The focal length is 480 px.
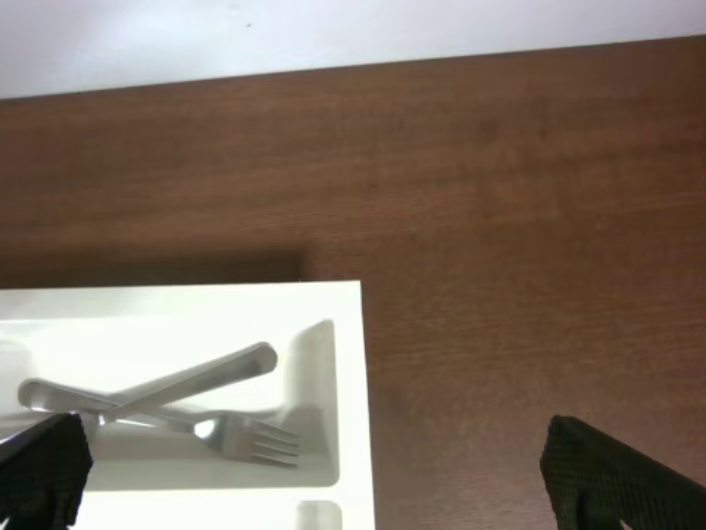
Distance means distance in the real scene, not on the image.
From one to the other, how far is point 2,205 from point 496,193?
378 millimetres

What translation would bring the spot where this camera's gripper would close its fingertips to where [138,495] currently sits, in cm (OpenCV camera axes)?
(-11.0, 9.4, 16.0)

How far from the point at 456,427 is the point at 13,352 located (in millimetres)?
302

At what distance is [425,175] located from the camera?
373 mm

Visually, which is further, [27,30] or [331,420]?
[27,30]

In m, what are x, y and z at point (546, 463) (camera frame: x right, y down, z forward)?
(0.038, 0.039, 0.098)

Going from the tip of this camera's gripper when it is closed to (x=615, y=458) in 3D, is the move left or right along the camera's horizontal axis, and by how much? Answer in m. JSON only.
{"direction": "right", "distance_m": 0.049}

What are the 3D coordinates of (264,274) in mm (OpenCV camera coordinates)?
(-65, 7, 341)

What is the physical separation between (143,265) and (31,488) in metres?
0.283

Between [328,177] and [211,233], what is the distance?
0.324 feet

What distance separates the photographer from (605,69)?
1.354 ft

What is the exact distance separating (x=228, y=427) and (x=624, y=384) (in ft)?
0.878

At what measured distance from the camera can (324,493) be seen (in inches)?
10.18

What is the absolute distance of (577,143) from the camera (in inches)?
15.38

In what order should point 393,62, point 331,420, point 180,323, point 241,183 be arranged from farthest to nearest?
point 393,62, point 241,183, point 180,323, point 331,420

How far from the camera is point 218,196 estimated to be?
13.97 inches

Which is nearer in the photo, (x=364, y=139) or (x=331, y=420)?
(x=331, y=420)

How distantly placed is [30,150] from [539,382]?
417mm

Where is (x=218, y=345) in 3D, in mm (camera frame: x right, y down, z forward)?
(-92, 55, 320)

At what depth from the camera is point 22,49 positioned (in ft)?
1.052

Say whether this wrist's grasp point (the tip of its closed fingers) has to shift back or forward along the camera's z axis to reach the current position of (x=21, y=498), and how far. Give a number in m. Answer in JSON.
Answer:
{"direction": "back", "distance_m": 0.024}

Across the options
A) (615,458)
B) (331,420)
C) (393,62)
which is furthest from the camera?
(393,62)

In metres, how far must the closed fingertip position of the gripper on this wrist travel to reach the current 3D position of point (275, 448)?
0.230

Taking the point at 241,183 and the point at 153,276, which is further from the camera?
the point at 241,183

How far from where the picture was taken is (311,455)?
11.66 inches

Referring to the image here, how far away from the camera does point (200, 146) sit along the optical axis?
36.6 centimetres

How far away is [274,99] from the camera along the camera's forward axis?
38.2cm
